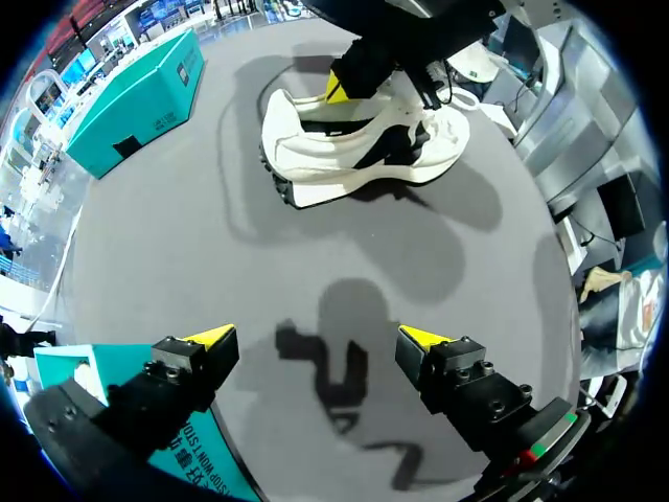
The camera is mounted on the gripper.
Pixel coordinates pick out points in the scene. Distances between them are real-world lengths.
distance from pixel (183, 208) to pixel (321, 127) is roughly 8.4 inches
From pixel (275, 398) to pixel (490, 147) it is 19.8 inches.
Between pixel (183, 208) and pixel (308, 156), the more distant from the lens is pixel (183, 208).
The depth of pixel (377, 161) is 8.3 inches.
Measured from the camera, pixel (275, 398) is 7.5 inches away.
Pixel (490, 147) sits 11.4 inches from the camera.
